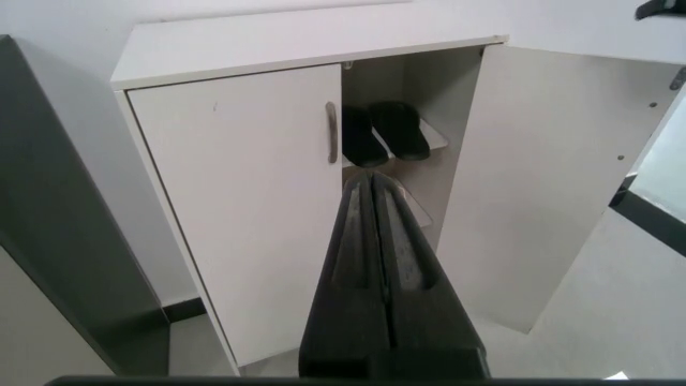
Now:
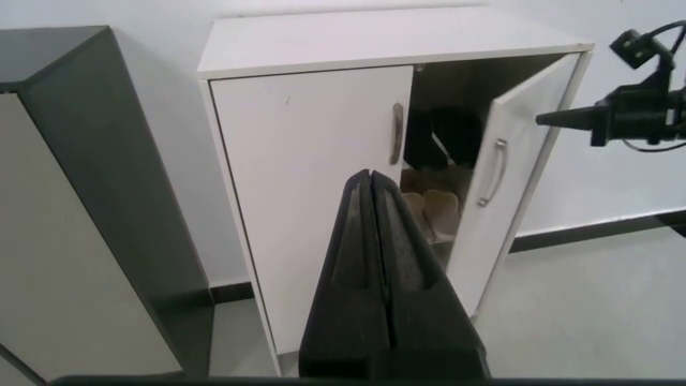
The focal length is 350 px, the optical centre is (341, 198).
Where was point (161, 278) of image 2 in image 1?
[102, 304]
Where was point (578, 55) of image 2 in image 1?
[497, 46]
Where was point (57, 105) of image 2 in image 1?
out of view
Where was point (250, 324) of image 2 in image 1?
[209, 339]
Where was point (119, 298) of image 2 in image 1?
[53, 332]
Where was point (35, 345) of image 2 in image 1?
out of view
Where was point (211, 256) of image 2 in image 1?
[161, 274]
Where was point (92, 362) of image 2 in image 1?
out of view
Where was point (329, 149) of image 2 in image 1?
[265, 153]
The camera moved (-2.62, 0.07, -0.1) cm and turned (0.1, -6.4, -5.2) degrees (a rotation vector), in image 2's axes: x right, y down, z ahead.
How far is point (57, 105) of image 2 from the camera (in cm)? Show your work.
Match in image 1: out of view, so can't triangulate
Depth ≈ 40.8 cm
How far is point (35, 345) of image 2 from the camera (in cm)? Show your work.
Match in image 1: out of view, so can't triangulate
Depth ≈ 58.3 cm
